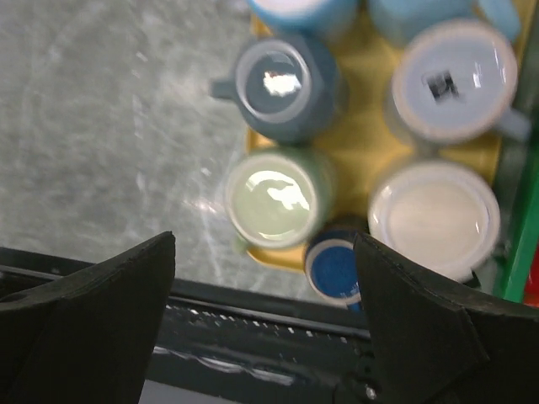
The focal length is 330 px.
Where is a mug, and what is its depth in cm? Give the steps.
Location: (287, 86)
Opposite edges: (246, 49), (326, 127)
Span in pixels = sqrt((326 - 246)^2 + (127 - 49)^2) = 112 px
True span ≈ 7.5 cm
Depth = focal length * true span / span in pixels = 330 * 7.5 / 112 = 22.1 cm
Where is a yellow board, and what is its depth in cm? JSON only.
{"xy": [360, 145], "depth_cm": 30.7}
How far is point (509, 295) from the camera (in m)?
0.239
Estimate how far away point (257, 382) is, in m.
0.393
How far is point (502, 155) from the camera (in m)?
0.278
